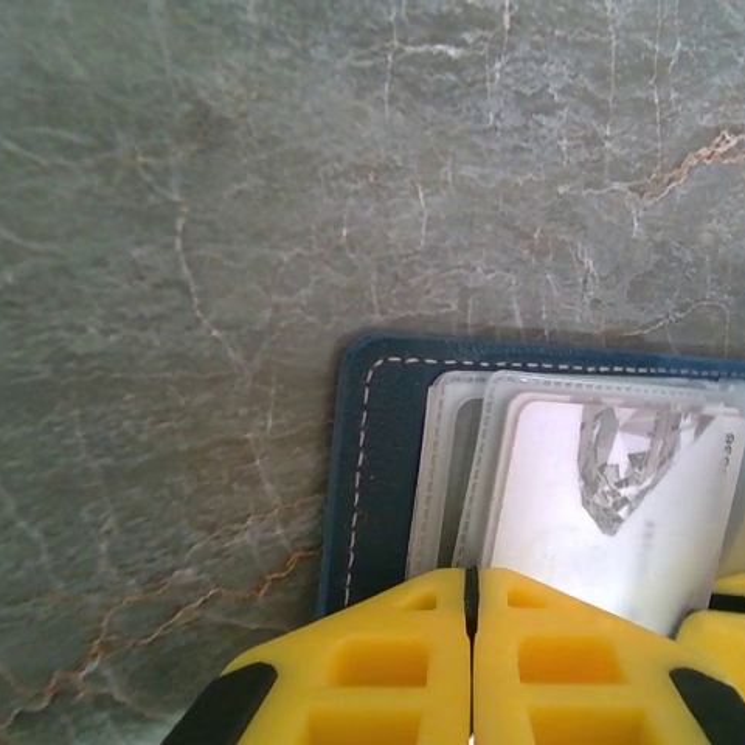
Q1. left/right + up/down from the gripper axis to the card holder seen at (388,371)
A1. left 11 mm / up 36 mm

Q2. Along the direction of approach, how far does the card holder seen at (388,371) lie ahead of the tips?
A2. around 7 mm

